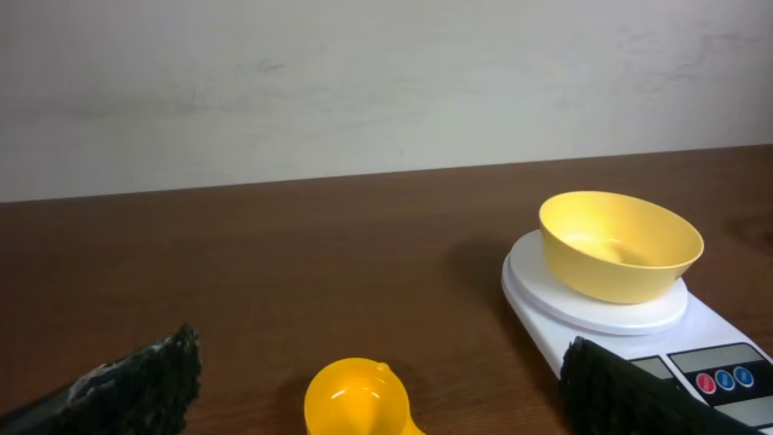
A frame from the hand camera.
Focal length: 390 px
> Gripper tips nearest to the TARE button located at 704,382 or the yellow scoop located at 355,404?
yellow scoop
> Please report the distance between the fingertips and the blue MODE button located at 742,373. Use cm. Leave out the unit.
31.2
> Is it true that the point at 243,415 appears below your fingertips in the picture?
yes
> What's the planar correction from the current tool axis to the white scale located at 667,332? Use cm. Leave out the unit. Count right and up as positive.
21.6, -13.8
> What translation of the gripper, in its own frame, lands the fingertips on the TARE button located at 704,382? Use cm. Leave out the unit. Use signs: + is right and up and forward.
21.8, -14.5, 11.8
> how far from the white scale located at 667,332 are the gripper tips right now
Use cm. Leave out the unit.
30.1
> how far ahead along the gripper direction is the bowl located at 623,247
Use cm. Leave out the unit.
24.3
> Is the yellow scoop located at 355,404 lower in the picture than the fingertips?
yes
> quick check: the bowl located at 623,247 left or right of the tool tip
right
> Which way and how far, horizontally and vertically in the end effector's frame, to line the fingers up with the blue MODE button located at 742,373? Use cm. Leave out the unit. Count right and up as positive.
24.7, -14.4
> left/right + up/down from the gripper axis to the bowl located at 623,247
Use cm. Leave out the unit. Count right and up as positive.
22.1, -11.2
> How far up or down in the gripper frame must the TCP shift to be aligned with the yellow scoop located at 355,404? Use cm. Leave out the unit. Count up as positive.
-15.2
